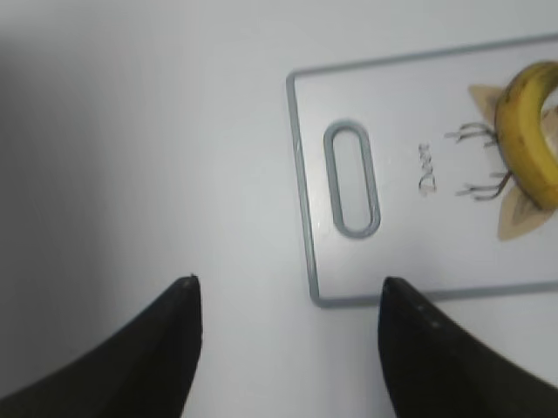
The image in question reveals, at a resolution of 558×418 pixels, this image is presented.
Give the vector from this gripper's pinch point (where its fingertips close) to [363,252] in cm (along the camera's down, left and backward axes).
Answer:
(1.7, -7.0, -25.5)

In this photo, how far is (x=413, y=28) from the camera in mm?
407

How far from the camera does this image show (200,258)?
0.399m

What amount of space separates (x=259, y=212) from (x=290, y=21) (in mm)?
193

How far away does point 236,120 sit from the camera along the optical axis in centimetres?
41.5

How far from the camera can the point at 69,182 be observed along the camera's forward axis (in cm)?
42.8

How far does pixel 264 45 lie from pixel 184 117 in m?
0.107

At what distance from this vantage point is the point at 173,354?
0.317 feet

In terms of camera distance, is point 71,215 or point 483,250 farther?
point 71,215

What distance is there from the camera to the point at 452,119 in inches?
15.10

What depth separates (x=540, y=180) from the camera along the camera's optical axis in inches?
13.20

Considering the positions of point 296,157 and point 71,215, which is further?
point 71,215

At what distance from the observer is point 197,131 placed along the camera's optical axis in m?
0.419

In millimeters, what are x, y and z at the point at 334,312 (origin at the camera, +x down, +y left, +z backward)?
(101, -46, -374)

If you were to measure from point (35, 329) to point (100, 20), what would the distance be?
1.045ft

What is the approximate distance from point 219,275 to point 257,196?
0.081m

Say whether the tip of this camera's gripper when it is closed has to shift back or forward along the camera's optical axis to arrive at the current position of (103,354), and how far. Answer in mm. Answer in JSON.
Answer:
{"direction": "back", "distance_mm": 41}

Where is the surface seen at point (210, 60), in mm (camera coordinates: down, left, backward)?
(-136, 71, -430)

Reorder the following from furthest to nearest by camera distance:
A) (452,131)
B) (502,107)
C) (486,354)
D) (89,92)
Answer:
1. (89,92)
2. (452,131)
3. (502,107)
4. (486,354)

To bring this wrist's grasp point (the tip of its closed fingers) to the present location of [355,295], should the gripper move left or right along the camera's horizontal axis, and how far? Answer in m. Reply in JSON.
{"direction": "right", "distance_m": 0.062}

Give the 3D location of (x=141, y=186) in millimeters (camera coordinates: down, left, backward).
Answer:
(-9, 136, -417)

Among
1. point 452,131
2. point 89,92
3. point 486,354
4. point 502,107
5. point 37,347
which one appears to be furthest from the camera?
point 89,92

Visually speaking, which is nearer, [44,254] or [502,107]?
[502,107]

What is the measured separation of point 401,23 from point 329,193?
0.587 feet

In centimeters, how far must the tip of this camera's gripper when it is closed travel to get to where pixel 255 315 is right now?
27.6

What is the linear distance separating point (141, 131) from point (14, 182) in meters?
0.141

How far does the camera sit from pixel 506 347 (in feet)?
1.161
